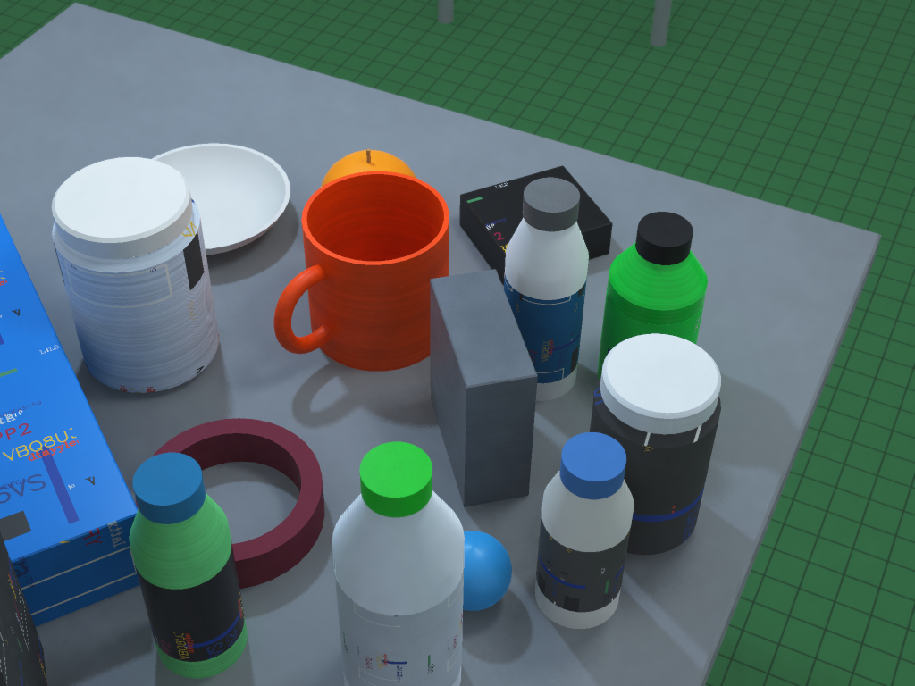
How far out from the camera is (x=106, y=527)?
66.1 cm

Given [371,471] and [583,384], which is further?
[583,384]

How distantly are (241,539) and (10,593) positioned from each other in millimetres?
152

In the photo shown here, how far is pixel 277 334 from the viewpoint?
0.77 metres

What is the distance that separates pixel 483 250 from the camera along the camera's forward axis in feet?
2.90

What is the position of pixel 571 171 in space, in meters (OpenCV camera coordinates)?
(0.080, -0.121, 0.956)

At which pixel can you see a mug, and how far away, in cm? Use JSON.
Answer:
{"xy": [368, 295], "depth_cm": 77.0}

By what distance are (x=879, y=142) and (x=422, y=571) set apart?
5.899 ft

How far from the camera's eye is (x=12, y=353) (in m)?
0.74

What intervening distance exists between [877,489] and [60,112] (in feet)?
3.62

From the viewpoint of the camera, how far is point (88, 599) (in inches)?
27.11

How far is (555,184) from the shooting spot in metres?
0.72

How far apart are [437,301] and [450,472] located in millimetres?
103

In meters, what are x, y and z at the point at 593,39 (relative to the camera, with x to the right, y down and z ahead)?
(0.240, -0.534, 2.383)

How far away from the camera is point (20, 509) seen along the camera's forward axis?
2.186 ft

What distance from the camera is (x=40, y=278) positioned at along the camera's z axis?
34.26 inches

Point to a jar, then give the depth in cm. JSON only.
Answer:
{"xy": [660, 431], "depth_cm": 64.8}

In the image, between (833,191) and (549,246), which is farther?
(833,191)

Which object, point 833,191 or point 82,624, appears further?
point 833,191
